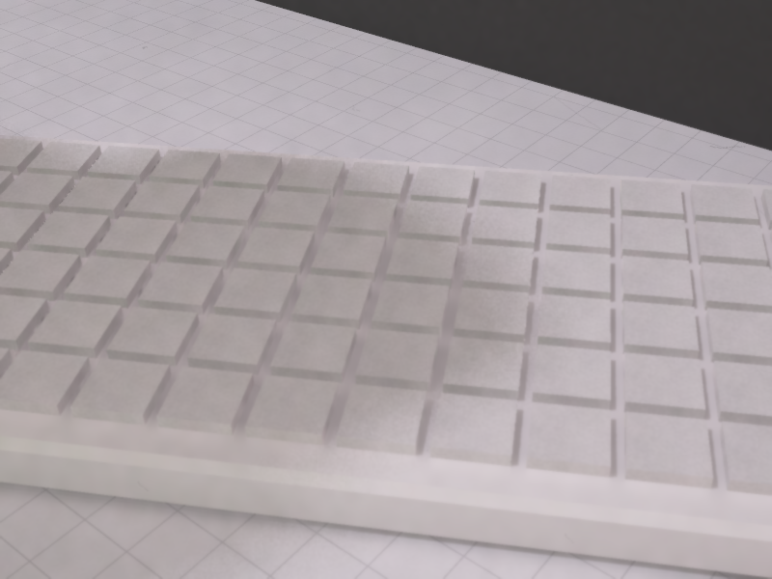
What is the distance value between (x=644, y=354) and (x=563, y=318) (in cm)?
2.1

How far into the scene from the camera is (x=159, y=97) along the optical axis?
0.369 metres

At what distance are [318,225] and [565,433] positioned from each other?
9.7cm

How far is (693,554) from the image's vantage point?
0.620ft

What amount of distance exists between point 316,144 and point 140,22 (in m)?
0.140

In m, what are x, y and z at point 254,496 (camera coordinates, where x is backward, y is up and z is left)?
(-0.202, -0.042, 0.026)

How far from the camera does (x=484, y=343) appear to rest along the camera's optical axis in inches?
8.80

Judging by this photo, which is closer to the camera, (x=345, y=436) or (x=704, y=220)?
(x=345, y=436)

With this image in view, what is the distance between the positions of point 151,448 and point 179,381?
0.057 ft

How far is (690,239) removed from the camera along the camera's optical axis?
26.0 cm

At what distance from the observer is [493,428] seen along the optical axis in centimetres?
20.2

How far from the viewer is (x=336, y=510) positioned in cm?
20.0

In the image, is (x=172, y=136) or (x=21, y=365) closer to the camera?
(x=21, y=365)

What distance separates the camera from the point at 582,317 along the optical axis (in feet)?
0.754

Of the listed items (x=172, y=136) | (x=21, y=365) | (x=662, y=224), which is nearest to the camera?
(x=21, y=365)

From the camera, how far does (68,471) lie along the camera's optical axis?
0.207 m

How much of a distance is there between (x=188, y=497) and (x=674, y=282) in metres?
0.123

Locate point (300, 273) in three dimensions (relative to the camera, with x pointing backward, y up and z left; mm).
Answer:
(-251, 4, 21)

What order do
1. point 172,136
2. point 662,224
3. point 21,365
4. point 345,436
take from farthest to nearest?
point 172,136, point 662,224, point 21,365, point 345,436

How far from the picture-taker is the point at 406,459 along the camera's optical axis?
0.654ft

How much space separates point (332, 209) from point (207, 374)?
7.6cm

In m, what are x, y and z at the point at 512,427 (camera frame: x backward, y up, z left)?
(-0.202, -0.028, -0.026)

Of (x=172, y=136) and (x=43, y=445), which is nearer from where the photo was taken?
(x=43, y=445)
